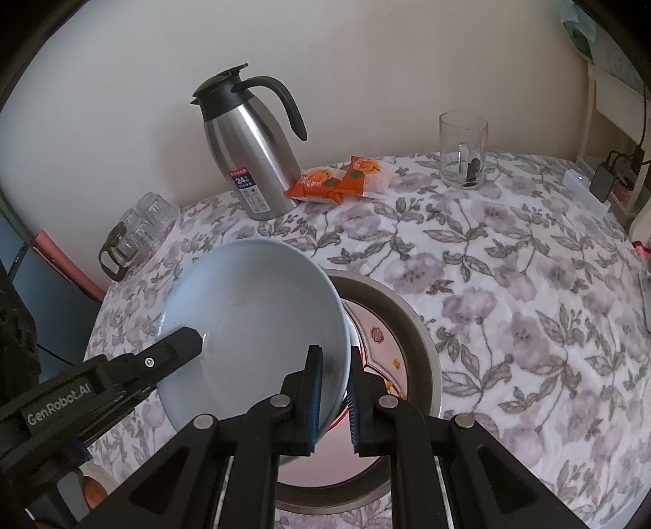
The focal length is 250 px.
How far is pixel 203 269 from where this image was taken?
0.134 m

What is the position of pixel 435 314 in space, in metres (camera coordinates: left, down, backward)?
(-0.117, 0.031, -0.260)

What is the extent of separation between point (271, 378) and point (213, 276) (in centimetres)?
6.9

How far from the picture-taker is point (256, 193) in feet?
1.254

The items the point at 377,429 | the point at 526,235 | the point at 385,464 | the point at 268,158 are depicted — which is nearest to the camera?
the point at 377,429

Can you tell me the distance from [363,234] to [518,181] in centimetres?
31.4

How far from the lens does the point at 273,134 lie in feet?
1.091

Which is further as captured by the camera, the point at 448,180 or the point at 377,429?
the point at 448,180

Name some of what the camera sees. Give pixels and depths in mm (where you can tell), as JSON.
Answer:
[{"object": "round metal tray", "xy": [423, 338], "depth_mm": 192}, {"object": "glass mug", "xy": [464, 151]}, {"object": "patterned plate", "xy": [387, 350], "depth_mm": 207}, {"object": "steel thermos jug", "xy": [248, 155], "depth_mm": 328}]

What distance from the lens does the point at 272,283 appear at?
0.449ft

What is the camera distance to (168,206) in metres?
0.525

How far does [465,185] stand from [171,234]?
0.633 m

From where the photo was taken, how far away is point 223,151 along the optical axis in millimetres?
323

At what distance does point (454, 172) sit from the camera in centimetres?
33.5

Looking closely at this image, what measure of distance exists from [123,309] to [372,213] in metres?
0.585

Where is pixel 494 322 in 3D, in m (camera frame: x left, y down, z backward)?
(-0.183, 0.040, -0.232)

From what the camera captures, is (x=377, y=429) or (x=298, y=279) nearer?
(x=377, y=429)

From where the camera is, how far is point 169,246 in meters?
0.503
